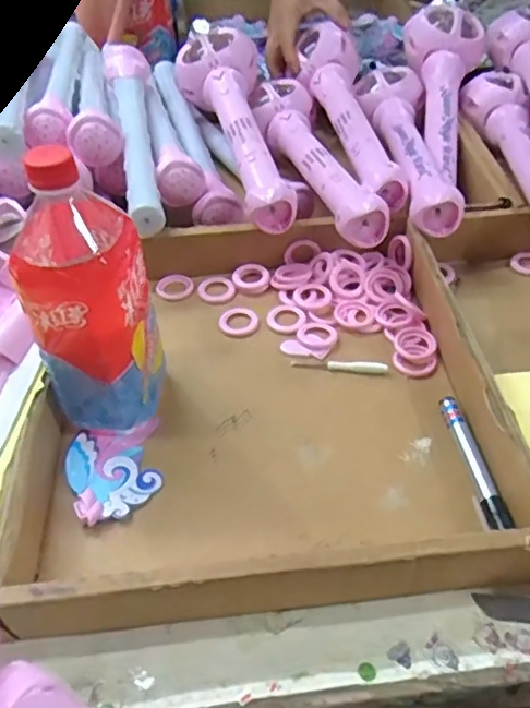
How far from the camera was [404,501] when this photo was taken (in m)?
0.463

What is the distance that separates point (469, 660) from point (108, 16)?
890 mm

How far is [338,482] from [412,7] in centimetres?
89.7

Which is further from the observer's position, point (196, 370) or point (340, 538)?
point (196, 370)

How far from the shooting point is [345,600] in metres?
0.411

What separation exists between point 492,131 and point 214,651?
645 millimetres

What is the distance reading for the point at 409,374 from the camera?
55.2 centimetres

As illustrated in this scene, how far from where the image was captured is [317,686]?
37.7cm

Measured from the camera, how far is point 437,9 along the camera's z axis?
31.31 inches

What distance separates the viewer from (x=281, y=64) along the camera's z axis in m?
0.821

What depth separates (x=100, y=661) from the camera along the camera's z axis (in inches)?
15.48

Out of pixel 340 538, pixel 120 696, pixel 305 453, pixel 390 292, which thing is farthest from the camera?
pixel 390 292

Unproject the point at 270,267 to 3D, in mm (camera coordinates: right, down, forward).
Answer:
(6, -88, 655)

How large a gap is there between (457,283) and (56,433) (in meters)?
0.403

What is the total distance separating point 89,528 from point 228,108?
481 mm

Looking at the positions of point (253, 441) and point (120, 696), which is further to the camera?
point (253, 441)

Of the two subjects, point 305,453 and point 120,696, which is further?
point 305,453

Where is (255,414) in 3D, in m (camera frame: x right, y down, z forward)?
(-0.008, 0.050, 0.526)

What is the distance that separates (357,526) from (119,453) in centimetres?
19.4

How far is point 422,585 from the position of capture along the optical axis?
0.401m

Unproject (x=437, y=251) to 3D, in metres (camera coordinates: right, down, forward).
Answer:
(0.183, -0.108, 0.669)

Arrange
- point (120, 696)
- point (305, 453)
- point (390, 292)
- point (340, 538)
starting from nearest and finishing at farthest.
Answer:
point (120, 696)
point (340, 538)
point (305, 453)
point (390, 292)

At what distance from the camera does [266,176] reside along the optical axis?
62.2cm
